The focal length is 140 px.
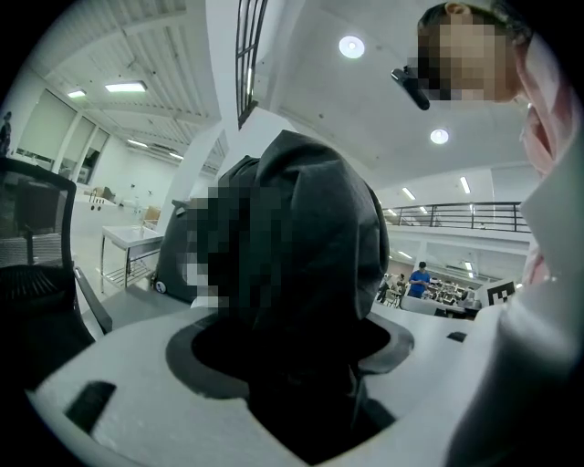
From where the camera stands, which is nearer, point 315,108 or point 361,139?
point 315,108

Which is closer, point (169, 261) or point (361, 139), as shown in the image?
point (169, 261)

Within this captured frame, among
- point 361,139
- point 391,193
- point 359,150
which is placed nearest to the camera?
point 361,139

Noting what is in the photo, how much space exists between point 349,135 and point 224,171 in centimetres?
524.5

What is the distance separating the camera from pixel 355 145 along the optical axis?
5.221m

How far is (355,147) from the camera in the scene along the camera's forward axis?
5.342 m

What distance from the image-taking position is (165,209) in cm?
141.1

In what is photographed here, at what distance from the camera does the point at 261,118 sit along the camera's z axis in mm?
2590

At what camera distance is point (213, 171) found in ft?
13.687

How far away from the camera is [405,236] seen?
4380 mm

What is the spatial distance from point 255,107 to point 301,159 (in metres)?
3.915

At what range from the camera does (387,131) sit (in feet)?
12.429

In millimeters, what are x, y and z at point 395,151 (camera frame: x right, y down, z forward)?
(4296, -3381, 4453)

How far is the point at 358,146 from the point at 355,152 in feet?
1.596

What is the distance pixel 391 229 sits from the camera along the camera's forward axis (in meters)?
4.920

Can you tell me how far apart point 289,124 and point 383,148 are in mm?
4420

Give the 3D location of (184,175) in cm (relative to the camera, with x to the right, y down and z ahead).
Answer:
(-143.1, -76.3, 148.1)
